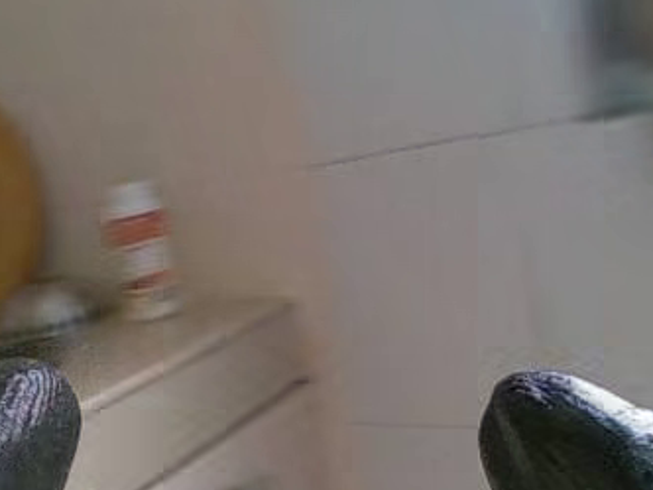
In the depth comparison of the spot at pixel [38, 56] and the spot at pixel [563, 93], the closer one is the spot at pixel [563, 93].
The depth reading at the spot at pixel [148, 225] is 75.8 cm.
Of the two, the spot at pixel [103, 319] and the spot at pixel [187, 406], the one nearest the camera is the spot at pixel [187, 406].
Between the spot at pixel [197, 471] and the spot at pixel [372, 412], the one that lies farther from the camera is the spot at pixel [372, 412].
